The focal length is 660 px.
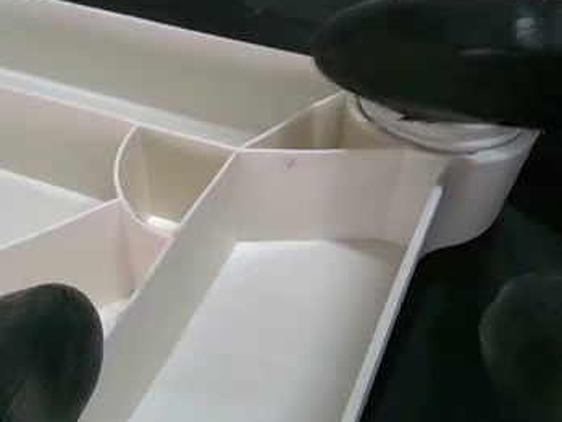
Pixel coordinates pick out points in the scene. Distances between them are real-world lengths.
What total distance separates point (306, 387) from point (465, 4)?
0.087 metres

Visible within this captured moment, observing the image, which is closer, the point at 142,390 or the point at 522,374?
the point at 522,374

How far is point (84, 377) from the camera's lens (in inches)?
3.53

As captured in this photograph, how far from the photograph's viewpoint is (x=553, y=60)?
0.138m

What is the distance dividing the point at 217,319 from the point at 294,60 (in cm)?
8.3

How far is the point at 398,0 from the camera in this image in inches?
5.90

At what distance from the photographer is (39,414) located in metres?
0.073

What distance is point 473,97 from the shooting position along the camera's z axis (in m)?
0.148

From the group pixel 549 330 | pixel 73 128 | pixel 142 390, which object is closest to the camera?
pixel 549 330

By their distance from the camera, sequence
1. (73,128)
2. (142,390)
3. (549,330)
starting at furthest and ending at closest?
1. (73,128)
2. (142,390)
3. (549,330)

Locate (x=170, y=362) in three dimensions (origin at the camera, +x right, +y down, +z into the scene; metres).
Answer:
(-0.025, 0.034, 0.144)

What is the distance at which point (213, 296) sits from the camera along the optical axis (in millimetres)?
159

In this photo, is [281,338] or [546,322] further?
[281,338]

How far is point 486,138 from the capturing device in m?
0.159

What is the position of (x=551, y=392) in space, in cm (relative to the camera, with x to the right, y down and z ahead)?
(3.4, 2.3, 8.3)

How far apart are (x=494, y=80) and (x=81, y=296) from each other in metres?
0.097

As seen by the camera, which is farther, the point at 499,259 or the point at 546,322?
the point at 499,259

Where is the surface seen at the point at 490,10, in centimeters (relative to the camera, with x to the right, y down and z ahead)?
(4.2, -4.0, 14.1)

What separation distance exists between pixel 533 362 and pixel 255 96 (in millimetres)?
136

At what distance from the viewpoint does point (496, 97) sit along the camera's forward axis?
0.146 metres

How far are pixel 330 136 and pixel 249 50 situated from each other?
0.043 metres

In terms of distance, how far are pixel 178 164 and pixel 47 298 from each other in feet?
0.269

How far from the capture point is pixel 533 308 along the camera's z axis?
0.090m
